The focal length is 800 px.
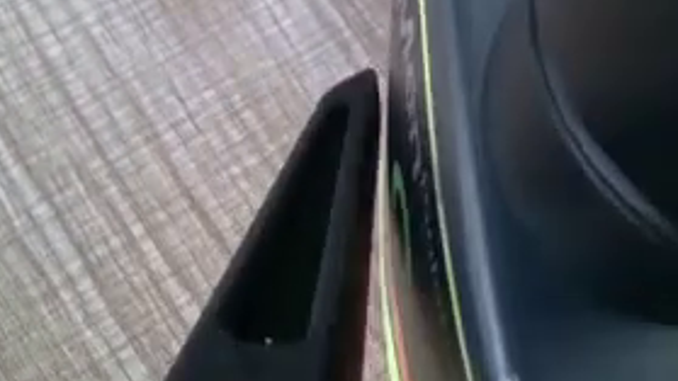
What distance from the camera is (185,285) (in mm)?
155

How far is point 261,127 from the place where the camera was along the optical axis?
16.2 cm

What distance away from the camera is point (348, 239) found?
0.312 feet

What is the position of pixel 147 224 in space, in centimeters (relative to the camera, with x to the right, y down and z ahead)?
(-3.5, 0.6, 15.6)

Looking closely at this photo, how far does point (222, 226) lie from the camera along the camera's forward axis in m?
0.158

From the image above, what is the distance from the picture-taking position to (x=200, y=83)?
0.533ft

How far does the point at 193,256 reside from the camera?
156mm

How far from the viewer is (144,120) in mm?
160

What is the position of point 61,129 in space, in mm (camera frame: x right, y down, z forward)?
(-51, -12, 158)

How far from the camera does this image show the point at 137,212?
15.7 centimetres

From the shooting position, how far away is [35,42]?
0.529ft

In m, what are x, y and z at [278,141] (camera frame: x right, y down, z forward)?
(-0.011, -0.010, 0.162)
